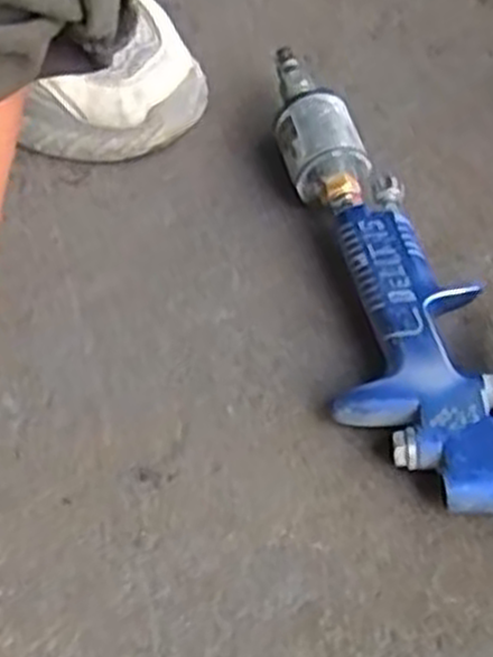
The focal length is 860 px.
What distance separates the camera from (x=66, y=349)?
0.395m

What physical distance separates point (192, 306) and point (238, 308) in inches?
0.85

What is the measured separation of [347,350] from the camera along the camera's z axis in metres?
0.384

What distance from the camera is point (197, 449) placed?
0.360 meters

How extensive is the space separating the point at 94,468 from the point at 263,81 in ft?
0.825

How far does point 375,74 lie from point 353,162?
0.103 meters

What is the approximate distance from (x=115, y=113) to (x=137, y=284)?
0.089 m

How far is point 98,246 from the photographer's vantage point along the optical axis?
43.3 centimetres

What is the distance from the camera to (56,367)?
1.277 feet

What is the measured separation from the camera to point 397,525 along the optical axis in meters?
0.333

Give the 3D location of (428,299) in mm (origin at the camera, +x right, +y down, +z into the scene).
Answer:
(77, -11, 362)

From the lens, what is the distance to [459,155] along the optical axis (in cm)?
44.9

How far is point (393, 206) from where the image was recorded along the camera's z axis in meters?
0.397

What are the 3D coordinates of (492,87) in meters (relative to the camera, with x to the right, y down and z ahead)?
(0.135, -0.129, 0.481)

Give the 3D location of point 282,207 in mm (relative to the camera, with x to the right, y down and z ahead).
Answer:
(19, -59, 442)

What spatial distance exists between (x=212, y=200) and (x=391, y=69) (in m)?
0.133

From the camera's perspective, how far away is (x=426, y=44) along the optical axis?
50.7 centimetres

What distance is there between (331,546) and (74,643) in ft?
0.343
